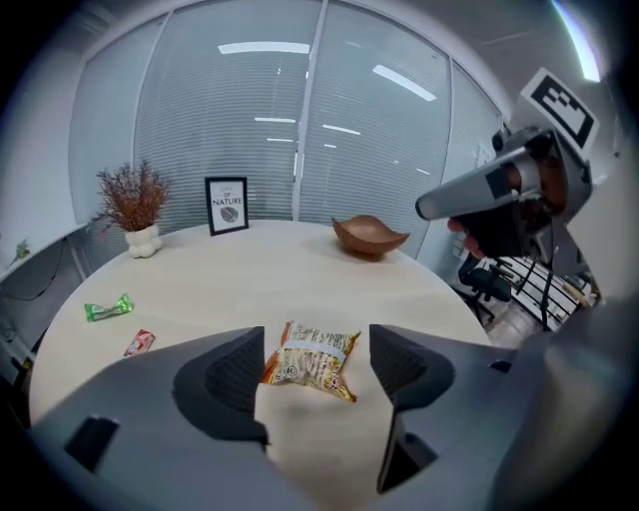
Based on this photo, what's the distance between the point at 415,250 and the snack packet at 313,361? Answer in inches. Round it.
Approx. 54 inches
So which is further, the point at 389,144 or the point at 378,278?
The point at 389,144
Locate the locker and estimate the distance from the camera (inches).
Not visible
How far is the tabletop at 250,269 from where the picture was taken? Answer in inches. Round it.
Approx. 12 inches
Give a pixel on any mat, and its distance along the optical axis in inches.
Not in frame
